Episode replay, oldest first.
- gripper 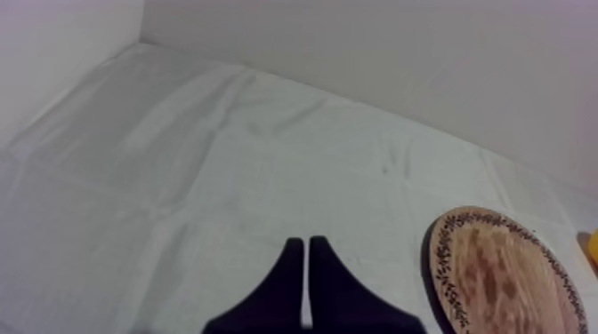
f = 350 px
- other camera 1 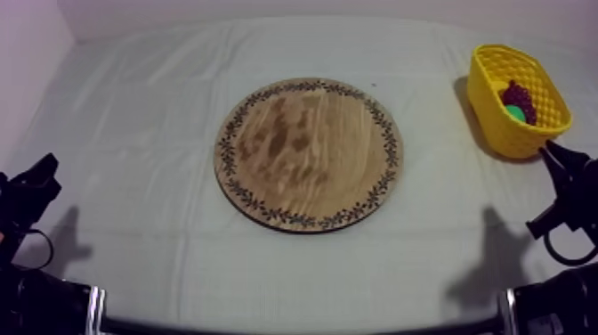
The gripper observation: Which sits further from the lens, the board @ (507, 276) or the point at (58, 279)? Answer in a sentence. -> For the point at (58, 279) versus the board @ (507, 276), the deeper object is the board @ (507, 276).
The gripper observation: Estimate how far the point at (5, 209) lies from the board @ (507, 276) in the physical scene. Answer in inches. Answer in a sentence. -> A string stretched from the board @ (507, 276) to the point at (5, 209) would measure 23.8 inches.
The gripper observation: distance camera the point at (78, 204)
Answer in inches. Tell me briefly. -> The depth of the point at (78, 204) is 12.5 inches.
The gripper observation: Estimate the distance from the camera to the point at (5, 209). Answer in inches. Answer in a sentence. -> From where the picture was taken, the point at (5, 209) is about 11.1 inches away.
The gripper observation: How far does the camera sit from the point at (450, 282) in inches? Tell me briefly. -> The point at (450, 282) is at a depth of 13.2 inches.
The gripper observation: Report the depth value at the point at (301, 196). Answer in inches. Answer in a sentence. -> The camera is separated from the point at (301, 196) by 16.2 inches.
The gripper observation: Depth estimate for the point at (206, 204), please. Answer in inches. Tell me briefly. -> The point at (206, 204) sits 14.5 inches from the camera.
